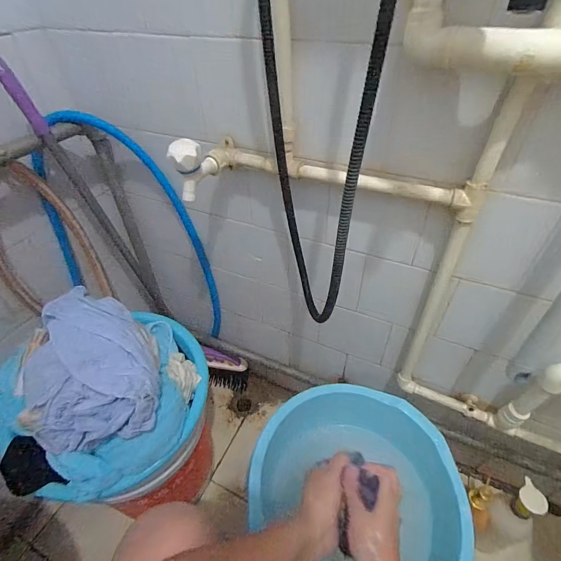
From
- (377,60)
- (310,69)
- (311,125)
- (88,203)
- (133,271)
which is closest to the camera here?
(377,60)

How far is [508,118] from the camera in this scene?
0.367 meters

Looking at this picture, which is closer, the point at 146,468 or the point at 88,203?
the point at 146,468

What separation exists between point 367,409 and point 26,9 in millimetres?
906

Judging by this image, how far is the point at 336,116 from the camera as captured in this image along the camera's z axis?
471mm

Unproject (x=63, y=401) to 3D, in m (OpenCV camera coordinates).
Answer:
(-0.308, 0.172, 0.483)

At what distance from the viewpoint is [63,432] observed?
47.8cm

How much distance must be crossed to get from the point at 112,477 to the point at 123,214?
0.534 metres

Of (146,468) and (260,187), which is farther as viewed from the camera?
(260,187)

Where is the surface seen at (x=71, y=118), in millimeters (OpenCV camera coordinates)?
(-366, -283, 594)

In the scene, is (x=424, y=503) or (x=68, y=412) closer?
(x=68, y=412)

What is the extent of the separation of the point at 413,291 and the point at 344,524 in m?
0.372

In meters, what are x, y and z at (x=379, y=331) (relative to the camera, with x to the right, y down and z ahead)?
(0.205, 0.105, 0.704)

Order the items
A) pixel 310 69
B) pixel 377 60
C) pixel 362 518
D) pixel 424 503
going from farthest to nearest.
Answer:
pixel 424 503
pixel 310 69
pixel 362 518
pixel 377 60

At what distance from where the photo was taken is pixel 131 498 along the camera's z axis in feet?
1.889

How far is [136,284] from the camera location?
0.864 m

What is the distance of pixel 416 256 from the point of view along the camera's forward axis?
1.806ft

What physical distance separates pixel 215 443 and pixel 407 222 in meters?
0.793

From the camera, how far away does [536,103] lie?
1.168 ft

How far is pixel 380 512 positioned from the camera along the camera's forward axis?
389mm

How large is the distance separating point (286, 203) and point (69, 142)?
409mm

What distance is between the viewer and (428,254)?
537mm

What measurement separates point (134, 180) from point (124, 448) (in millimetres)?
560
